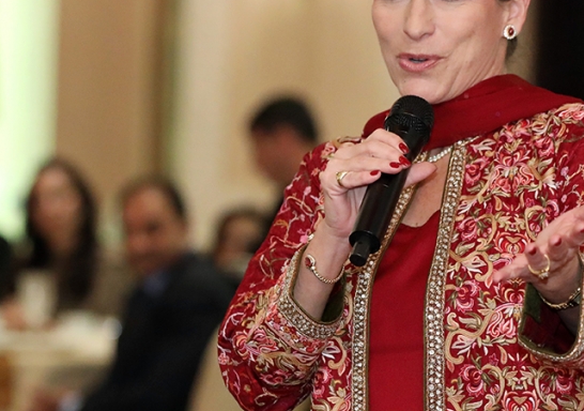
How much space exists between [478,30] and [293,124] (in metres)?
7.10

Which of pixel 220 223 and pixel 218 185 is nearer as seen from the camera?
pixel 220 223

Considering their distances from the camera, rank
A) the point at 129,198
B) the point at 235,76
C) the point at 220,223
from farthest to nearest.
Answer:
the point at 235,76 > the point at 220,223 > the point at 129,198

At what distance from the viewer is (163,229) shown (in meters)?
9.47

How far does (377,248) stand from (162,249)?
6333mm

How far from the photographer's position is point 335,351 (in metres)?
3.31

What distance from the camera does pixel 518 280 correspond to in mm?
3113

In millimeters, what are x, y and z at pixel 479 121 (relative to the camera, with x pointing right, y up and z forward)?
(177, 79, 3300)

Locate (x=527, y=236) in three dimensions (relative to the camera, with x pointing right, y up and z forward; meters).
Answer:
(0.22, -0.03, 3.23)

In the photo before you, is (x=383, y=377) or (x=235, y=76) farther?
(x=235, y=76)

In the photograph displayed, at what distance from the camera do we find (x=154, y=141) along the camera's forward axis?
18.2 m

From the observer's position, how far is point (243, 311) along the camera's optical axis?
133 inches

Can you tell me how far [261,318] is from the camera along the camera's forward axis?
3276 millimetres

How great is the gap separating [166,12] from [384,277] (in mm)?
14925

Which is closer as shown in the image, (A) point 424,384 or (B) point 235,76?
(A) point 424,384

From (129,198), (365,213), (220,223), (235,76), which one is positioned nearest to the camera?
(365,213)

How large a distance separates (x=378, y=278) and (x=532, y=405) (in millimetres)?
231

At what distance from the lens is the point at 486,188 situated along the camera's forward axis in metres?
3.29

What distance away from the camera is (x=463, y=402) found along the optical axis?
3.19m

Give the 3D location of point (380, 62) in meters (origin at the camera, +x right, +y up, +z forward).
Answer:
(0.35, 0.57, 14.05)

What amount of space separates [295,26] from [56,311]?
3.37 m

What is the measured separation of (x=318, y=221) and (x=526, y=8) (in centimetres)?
30

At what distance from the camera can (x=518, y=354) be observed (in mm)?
3183
